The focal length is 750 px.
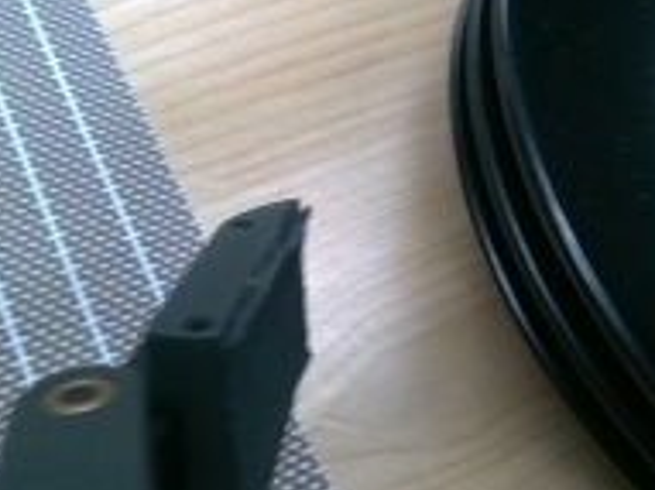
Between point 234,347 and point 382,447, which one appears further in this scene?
point 382,447

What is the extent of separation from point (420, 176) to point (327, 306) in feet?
0.126

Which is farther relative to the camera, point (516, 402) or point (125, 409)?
point (516, 402)

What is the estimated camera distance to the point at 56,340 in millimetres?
142

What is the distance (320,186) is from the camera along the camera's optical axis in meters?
0.163

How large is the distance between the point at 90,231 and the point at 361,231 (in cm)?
5.4

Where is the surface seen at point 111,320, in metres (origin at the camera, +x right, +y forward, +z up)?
(-0.039, 0.145, -0.014)

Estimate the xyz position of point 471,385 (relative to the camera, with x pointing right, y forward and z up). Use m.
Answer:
(0.029, 0.146, -0.028)

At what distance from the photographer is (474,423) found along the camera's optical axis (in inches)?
5.61

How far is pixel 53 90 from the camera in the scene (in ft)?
0.547

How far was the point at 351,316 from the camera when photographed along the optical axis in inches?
5.91

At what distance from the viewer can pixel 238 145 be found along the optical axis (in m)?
0.166

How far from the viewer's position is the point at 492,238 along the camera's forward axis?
0.431 ft

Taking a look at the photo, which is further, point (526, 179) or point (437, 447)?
point (437, 447)

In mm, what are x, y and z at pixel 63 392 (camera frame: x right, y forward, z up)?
(-24, 72, -13)

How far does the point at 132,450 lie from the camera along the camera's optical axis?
0.064 metres

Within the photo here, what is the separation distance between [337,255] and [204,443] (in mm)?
85

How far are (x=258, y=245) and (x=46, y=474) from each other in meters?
0.036

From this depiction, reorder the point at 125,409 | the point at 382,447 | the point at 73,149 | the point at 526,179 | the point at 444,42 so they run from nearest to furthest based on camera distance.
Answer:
the point at 125,409
the point at 526,179
the point at 382,447
the point at 73,149
the point at 444,42

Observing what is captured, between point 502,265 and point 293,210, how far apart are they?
0.045 metres

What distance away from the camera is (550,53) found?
153mm

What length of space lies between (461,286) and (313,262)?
0.031 meters

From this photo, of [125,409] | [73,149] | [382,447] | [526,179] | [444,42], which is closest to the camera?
[125,409]
